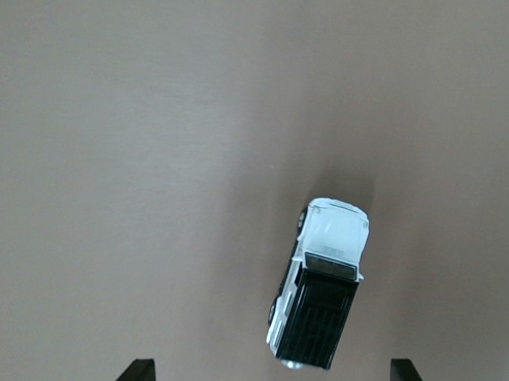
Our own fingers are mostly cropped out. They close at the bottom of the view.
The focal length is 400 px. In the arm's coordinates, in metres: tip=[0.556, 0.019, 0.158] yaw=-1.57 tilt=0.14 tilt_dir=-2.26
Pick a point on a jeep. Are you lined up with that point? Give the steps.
Jeep: pixel (321, 279)
Spot straight below the gripper: (263, 258)
Error right in the picture ≈ 0.040 m
Error up in the picture ≈ -0.005 m
Picture right, in the arm's axes = (cos(yaw), sin(yaw)) = (cos(-1.57), sin(-1.57)) = (0.001, -1.000)
Picture up, in the arm's axes = (-sin(yaw), cos(yaw)) = (1.000, 0.001)
Move = error right × picture right + error up × picture up = 0.040 × (0.001, -1.000) + (-0.005) × (1.000, 0.001) = (-0.005, -0.040) m
Goal = tip + move = (0.556, 0.019) + (-0.005, -0.040) = (0.551, -0.021) m
Length of the move = √((-0.005)² + (-0.040)²) = 0.040 m
Lined up (within 0.02 m)? 0.040 ≥ 0.02, so no
